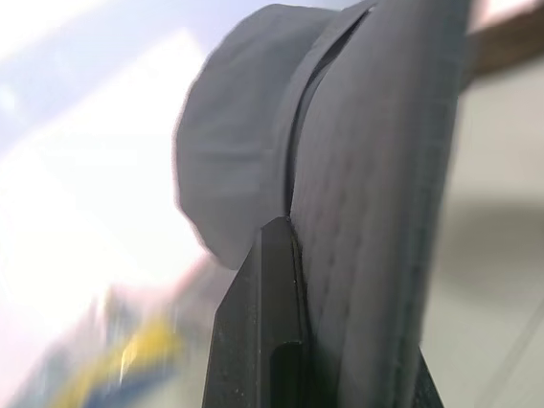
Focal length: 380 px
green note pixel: Not in the image
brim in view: Y
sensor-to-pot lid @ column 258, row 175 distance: Not in frame
